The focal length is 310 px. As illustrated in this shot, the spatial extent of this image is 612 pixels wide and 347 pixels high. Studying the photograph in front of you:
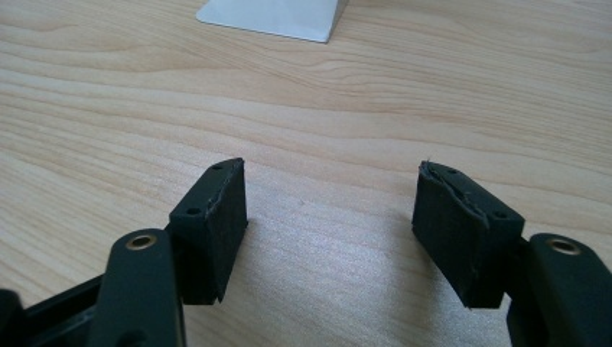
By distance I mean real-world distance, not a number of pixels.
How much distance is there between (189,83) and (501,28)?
0.183 metres

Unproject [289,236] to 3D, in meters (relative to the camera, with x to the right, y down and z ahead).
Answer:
(-0.005, 0.021, 0.104)

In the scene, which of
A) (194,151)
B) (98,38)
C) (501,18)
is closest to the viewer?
(194,151)

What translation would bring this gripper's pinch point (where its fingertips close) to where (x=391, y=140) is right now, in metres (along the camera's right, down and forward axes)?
(0.027, -0.020, 0.018)

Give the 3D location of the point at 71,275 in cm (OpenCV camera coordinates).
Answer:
(-7.1, 3.1, 9.5)

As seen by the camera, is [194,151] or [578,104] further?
[578,104]

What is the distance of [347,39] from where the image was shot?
0.578 feet

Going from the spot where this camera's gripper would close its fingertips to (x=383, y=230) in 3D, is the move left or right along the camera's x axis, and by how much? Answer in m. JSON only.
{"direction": "right", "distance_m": 0.017}

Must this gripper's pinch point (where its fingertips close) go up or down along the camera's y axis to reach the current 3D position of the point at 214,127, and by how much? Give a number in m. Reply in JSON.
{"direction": "up", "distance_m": 0.026}

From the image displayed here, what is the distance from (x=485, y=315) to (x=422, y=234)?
0.028m

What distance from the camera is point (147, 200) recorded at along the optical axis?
4.38 inches

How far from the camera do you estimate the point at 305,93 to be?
0.148m

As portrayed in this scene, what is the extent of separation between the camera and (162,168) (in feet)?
0.393

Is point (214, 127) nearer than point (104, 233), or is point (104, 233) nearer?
point (104, 233)

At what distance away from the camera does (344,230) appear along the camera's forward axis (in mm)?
106

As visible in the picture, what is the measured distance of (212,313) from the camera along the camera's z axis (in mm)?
89

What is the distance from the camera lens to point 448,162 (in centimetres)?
12.4

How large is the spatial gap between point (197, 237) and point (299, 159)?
0.212ft

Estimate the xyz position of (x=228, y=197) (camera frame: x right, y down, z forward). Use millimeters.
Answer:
(-19, 6, 79)

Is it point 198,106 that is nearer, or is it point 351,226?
point 351,226

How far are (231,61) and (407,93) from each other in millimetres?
90

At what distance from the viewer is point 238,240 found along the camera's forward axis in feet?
0.316

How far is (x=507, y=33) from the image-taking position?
7.20 inches

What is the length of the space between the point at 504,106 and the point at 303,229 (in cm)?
11.2

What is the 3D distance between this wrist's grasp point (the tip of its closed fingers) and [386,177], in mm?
23

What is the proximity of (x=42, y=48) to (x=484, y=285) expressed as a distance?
0.735ft

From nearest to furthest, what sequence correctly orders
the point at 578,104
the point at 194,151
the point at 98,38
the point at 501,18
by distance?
1. the point at 194,151
2. the point at 578,104
3. the point at 98,38
4. the point at 501,18
